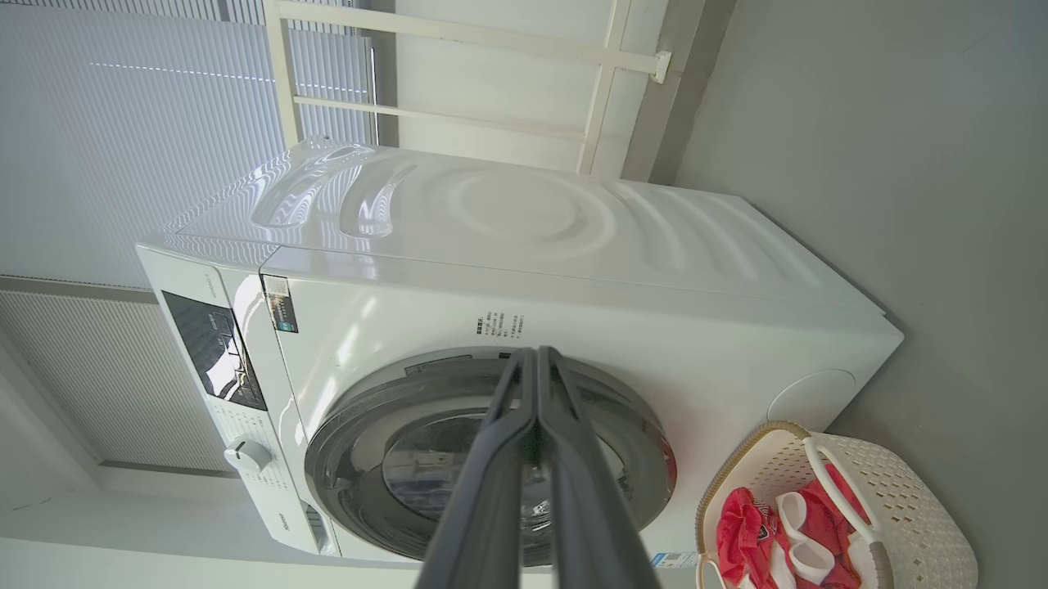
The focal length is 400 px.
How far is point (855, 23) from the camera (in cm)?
57.2
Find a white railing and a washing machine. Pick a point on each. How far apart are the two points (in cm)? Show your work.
White railing: at (606, 56), depth ≈ 109.3 cm
Washing machine: at (380, 264), depth ≈ 43.6 cm
Offset across the image ≈ 77.6 cm
Depth offset = 109.3 − 43.6 = 65.7 cm
Straight-line distance = √(offset across the image² + depth offset²) = √(77.6² + 65.7²) = 101.7 cm
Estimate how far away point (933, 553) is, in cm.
35.0
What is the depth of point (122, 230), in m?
1.480
